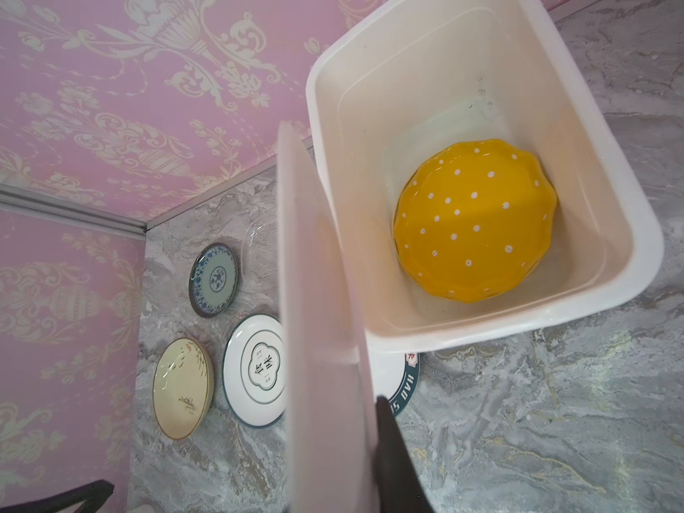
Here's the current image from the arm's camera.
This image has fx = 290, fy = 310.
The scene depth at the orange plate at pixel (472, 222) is 36.0 cm.
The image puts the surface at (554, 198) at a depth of 29.7 cm.
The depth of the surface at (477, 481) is 34.4 cm.
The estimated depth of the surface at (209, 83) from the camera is 46.1 cm.
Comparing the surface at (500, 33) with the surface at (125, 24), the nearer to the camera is the surface at (500, 33).
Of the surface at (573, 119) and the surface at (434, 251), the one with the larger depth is the surface at (434, 251).
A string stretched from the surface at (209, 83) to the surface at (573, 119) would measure 48.7 cm.
